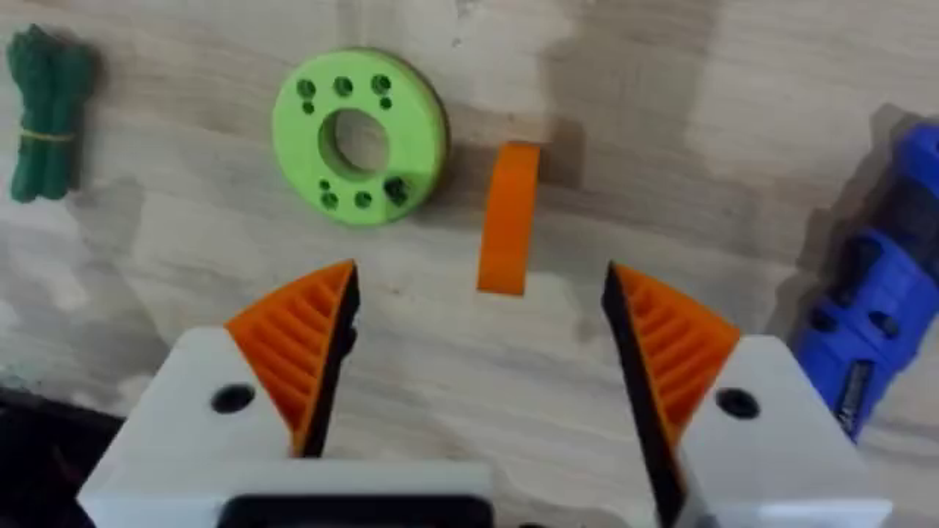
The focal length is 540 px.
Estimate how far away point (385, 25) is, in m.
0.26
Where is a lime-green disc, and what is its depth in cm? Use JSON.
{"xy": [360, 135], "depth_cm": 28.7}
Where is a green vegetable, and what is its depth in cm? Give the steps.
Position in the image: (44, 109)
Edge pixels: (51, 32), (56, 198)
Size in pixels = sqrt((56 - 51)^2 + (198 - 32)^2) = 166 px
Real size ≈ 9.1 cm
Distance from the camera = focal length * real size / size in pixels = 540 * 9.1 / 166 = 29.6 cm
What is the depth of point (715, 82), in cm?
25.4
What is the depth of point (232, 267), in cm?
33.9
